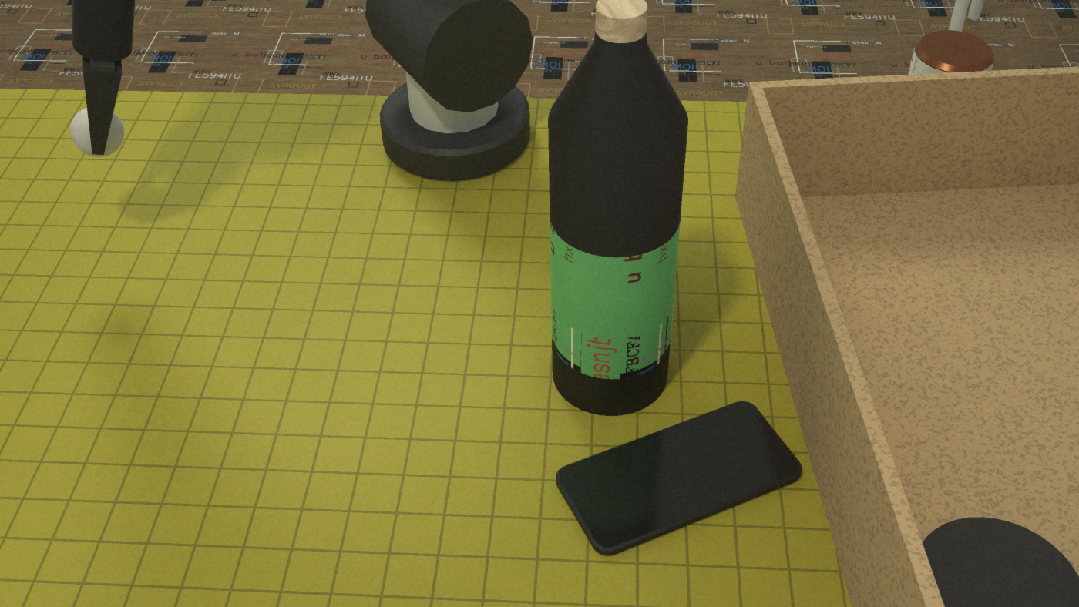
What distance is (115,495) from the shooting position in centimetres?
81.7

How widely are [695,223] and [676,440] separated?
0.26 m

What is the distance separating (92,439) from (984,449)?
64.3cm

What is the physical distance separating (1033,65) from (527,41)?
212.4 cm

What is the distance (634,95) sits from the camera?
2.274 feet

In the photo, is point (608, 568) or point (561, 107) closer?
point (561, 107)

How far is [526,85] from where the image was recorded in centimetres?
273.7

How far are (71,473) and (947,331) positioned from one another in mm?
665

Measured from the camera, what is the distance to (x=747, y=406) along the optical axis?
85.5 centimetres

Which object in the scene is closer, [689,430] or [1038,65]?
[689,430]

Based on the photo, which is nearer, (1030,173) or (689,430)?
(689,430)

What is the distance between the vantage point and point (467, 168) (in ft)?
3.48

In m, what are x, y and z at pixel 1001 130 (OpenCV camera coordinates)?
(0.396, -0.148, 1.002)

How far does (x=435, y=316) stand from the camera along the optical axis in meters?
0.94

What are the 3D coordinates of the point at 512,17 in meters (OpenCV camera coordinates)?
(-0.023, -0.244, 0.996)

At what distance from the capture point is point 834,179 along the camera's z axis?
3.376 feet

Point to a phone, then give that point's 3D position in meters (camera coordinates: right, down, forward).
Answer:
(676, 477), at (0.095, 0.120, 0.809)

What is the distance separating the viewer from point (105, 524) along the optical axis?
79.9 cm
